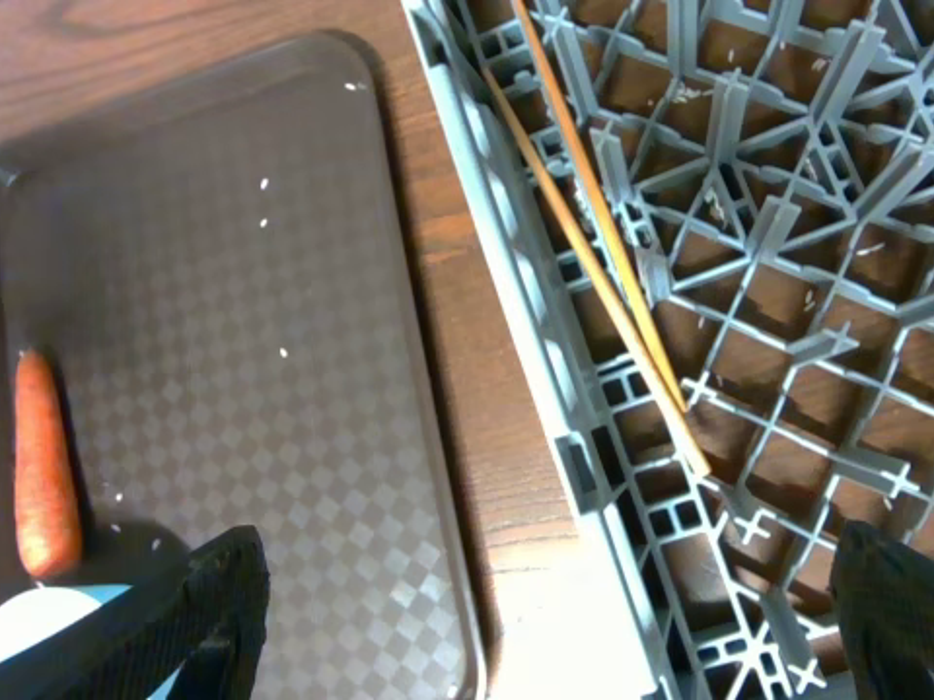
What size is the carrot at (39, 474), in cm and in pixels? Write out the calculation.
Physical size ~ 13.8 cm
Opposite edges: (23, 355), (54, 575)
Size in the image = sqrt((54 - 23)**2 + (575 - 355)**2) = 222 px
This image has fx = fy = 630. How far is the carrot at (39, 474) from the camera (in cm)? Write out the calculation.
Distance from the camera = focal length * physical size / size in the image = 630 * 13.8 / 222 = 39.2 cm
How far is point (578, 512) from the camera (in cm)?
22.7
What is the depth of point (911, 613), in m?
0.078
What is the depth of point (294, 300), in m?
0.370
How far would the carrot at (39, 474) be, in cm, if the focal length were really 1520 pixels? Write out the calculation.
Distance from the camera = focal length * physical size / size in the image = 1520 * 13.8 / 222 = 94.5 cm
